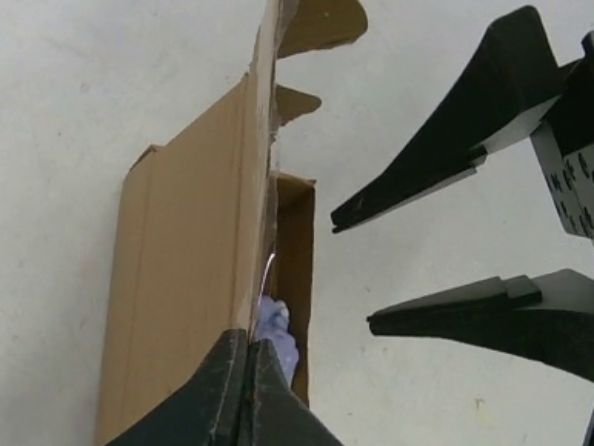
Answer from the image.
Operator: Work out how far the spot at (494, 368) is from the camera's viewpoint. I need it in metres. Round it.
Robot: Roughly 0.43 m.
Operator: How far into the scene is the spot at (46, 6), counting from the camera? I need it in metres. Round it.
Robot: Around 0.33 m.
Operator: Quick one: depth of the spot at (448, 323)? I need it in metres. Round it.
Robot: That's 0.21 m.
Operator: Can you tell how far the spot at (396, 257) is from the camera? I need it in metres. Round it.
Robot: I'd say 0.41 m.
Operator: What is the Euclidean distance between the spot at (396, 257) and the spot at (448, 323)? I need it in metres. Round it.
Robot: I'd say 0.20 m.
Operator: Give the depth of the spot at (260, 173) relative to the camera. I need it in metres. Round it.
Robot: About 0.17 m from the camera.
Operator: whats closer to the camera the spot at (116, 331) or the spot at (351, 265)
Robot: The spot at (116, 331) is the nearer one.
